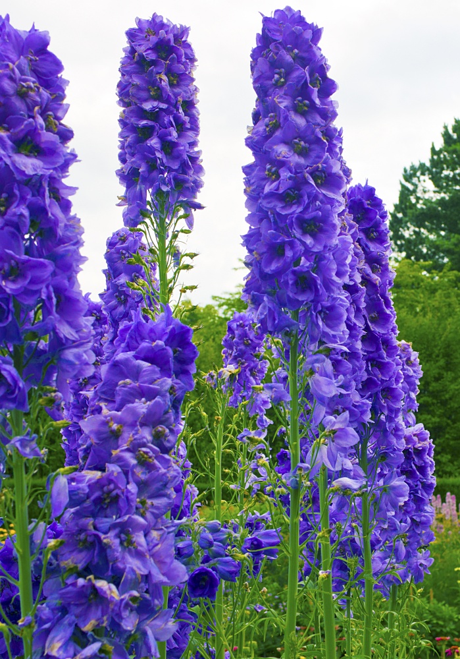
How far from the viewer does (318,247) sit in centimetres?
275

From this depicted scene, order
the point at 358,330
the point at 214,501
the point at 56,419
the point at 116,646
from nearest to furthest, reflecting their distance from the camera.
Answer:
1. the point at 116,646
2. the point at 56,419
3. the point at 358,330
4. the point at 214,501

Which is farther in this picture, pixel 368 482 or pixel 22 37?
pixel 368 482

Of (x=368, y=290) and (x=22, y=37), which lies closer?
(x=22, y=37)

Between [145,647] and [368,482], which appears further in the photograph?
[368,482]

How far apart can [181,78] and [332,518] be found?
2.65 meters

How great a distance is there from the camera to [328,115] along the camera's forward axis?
113 inches

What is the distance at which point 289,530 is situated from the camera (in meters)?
2.90

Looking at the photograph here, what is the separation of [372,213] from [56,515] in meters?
2.59

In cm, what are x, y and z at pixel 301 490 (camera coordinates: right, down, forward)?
(31, 71, 291)

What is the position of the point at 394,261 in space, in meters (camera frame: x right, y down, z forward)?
(6.64, -2.72, 26.70)

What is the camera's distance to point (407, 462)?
14.1 ft

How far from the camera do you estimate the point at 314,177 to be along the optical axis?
9.32 ft

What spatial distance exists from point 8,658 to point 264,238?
180 centimetres

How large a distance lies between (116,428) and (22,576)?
552 millimetres

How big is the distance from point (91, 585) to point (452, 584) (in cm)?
681

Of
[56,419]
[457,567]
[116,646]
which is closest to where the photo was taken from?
[116,646]

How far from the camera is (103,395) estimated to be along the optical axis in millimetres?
1918

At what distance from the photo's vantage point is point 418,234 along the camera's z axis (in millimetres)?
27344

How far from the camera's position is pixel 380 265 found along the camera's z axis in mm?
3748

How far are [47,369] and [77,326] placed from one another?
174 mm

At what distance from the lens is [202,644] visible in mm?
3297

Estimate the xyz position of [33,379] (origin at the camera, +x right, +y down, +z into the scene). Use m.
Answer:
(-0.60, 0.15, 2.02)
